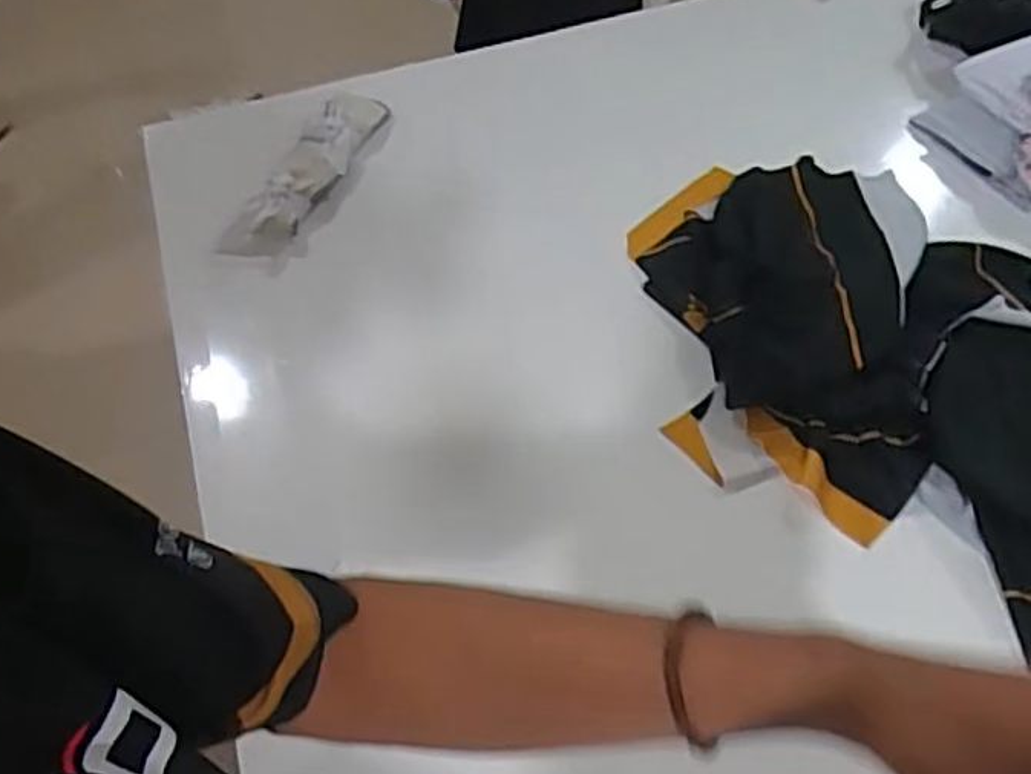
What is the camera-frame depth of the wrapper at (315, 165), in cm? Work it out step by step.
Edges: (367, 96), (247, 256)
True span parallel to the image plane ≈ 23.7 cm
Apparent span = √((367 - 247)² + (256 - 96)²) = 200 px
Focal length ≈ 910 px
Depth = focal length × true span / apparent span = 910 × 23.7 / 200 = 107.8 cm
